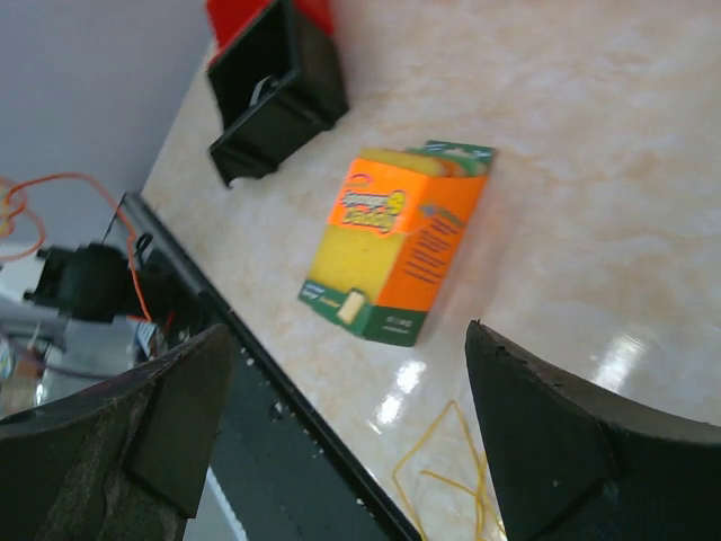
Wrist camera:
camera depth of the light Sponge Daddy box at 399,216 (centimetres): 29
